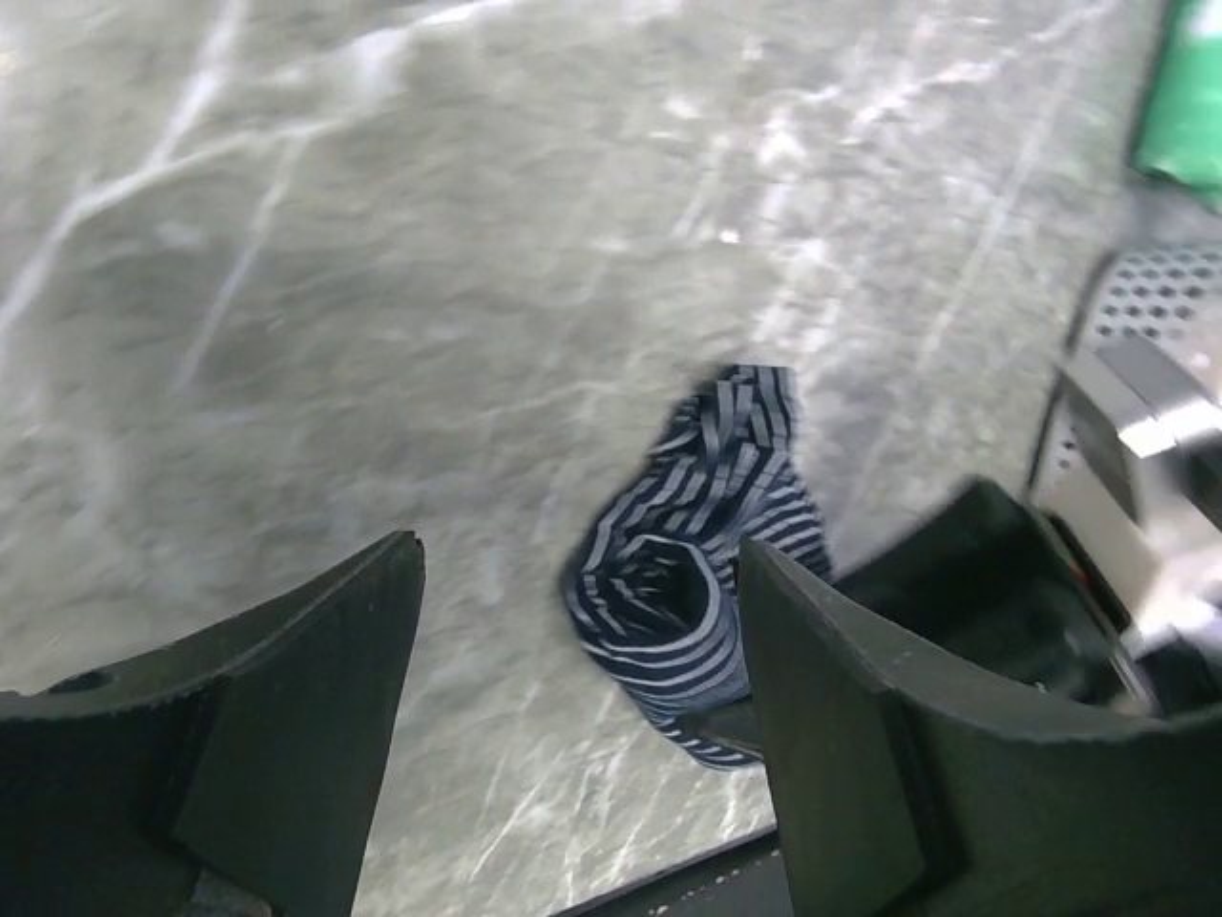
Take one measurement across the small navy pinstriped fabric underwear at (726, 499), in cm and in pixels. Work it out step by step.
Real size ≈ 12.4 cm
Opposite edges: (642, 712), (779, 370)
Apparent size = √((779 − 642)² + (712 − 370)²) = 368 px
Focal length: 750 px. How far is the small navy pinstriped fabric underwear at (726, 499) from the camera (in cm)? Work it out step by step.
Depth = focal length × real size / apparent size = 750 × 12.4 / 368 = 25.3 cm
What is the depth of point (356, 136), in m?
0.163
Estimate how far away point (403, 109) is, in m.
0.168
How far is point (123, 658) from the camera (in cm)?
16.3
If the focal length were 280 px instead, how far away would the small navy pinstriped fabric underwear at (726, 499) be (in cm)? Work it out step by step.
Depth = focal length × real size / apparent size = 280 × 12.4 / 368 = 9.4 cm
